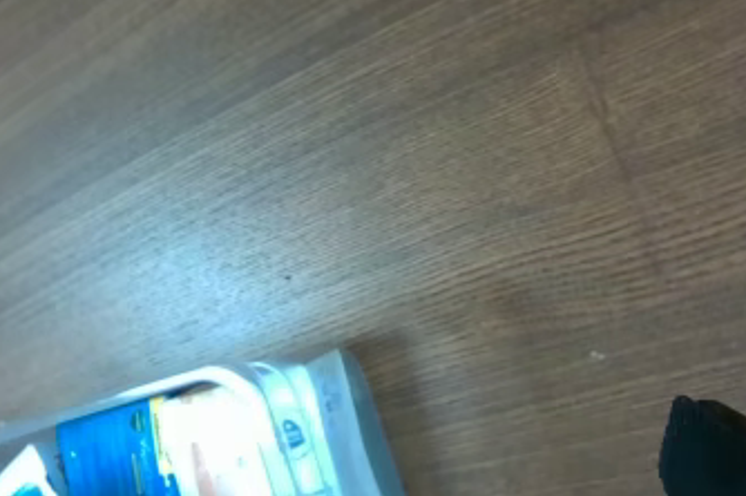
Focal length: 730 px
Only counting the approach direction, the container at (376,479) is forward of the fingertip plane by 15.1 centimeters.
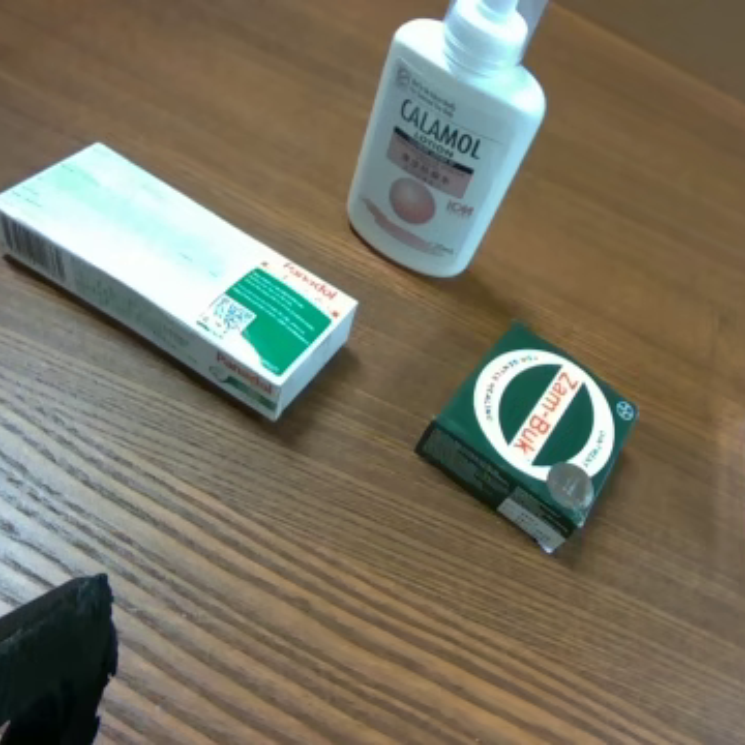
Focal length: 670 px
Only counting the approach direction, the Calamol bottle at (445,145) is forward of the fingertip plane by 19.5 centimeters.
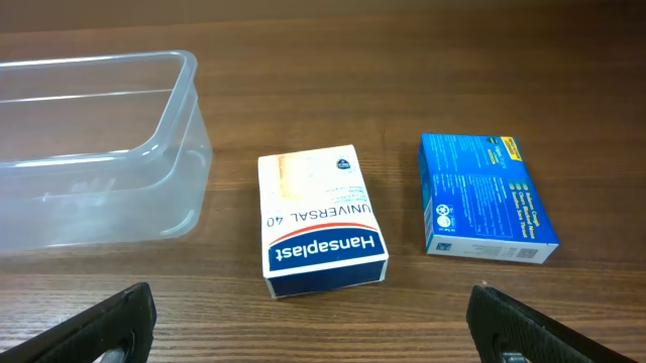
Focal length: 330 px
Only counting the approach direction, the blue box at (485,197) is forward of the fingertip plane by 14.2 centimeters.
